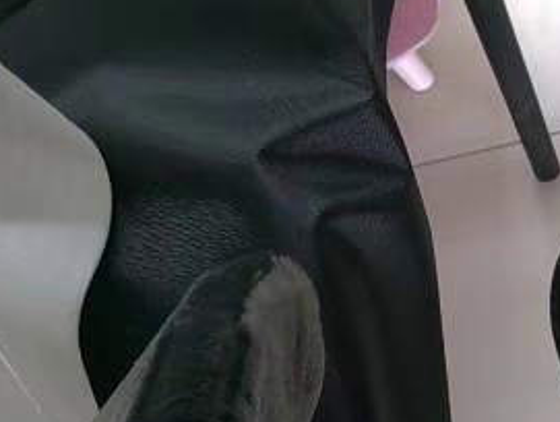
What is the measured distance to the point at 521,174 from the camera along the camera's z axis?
86.3 centimetres

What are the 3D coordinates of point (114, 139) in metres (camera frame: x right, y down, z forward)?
(-0.043, -0.019, 0.228)

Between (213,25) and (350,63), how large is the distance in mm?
42

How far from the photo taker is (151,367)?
73 millimetres

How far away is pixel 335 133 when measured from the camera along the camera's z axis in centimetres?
21.4

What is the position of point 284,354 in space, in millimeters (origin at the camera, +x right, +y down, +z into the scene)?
(1, 14, 82)

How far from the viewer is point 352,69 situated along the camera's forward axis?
0.222m

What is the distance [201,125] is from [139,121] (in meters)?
0.018

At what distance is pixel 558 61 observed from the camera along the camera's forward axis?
90.2 centimetres

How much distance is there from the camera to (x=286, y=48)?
22.9 cm

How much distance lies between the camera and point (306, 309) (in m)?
0.094

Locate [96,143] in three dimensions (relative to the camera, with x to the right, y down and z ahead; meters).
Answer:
(-0.047, -0.017, 0.224)

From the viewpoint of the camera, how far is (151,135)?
8.85 inches

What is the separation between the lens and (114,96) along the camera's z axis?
0.237m
